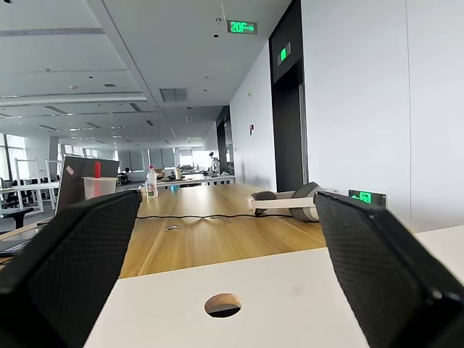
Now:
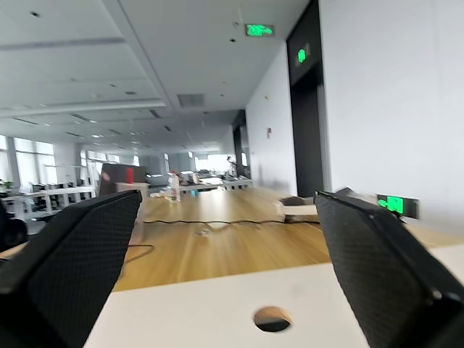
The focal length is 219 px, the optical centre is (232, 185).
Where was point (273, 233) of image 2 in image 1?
[243, 226]
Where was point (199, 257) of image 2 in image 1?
[166, 251]
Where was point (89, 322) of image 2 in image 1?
on the gripper
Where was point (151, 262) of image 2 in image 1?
hidden
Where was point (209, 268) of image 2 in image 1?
[174, 261]
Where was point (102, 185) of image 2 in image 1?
[65, 180]
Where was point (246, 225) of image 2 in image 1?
[219, 219]
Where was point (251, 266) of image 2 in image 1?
[216, 258]
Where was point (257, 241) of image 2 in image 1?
[226, 235]
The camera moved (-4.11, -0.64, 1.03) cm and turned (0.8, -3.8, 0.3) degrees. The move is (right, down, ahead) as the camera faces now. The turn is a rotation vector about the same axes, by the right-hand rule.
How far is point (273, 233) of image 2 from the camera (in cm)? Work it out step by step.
Same point in image 1: (243, 226)
Lens distortion: small
Corrected for the turn = (243, 226) rotated by (-0.8, 3.8, -0.3) degrees = (258, 229)
Shift in x = 258 - 273 = -15 px
Pixels from centre = 258 - 232 = 26 px
Depth = (focal length * move right - pixels from centre * move ahead) / shift = (219 * (-4.11) - 26 * 1.03) / (-15) = (-900.09 - 26.78) / (-15) = -926.87 / (-15) = 61.8 cm
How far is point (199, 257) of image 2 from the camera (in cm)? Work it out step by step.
Same point in image 1: (166, 251)
Lens distortion: small
Corrected for the turn = (166, 251) rotated by (-0.8, 3.8, -0.3) degrees = (182, 253)
Shift in x = 182 - 199 = -17 px
Pixels from centre = 182 - 232 = -50 px
Depth = (focal length * move right - pixels from centre * move ahead) / shift = (219 * (-4.11) - (-50) * 1.03) / (-17) = (-900.09 - (-51.5)) / (-17) = -848.59 / (-17) = 49.9 cm
